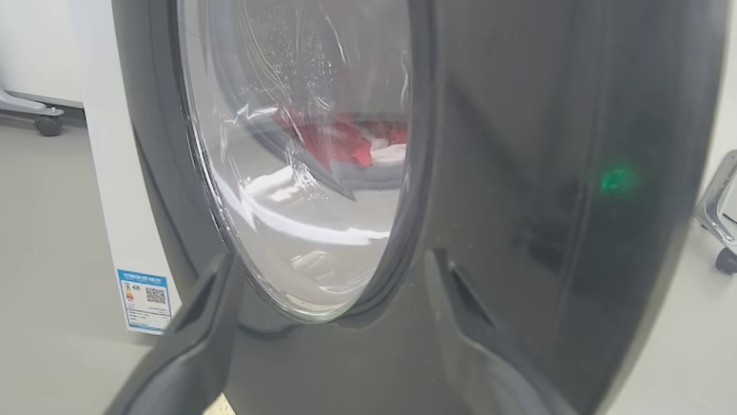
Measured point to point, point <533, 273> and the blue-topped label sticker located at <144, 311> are 23.4 inches apart.
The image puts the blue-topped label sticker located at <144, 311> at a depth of 23.1 inches.
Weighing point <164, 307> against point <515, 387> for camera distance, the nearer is point <515, 387>.
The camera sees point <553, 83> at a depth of 3.6 inches.
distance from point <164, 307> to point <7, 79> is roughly 33.9 inches
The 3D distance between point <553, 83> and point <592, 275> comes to 1.6 inches.
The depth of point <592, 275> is 4.0 inches.
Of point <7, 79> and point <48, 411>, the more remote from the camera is point <7, 79>.
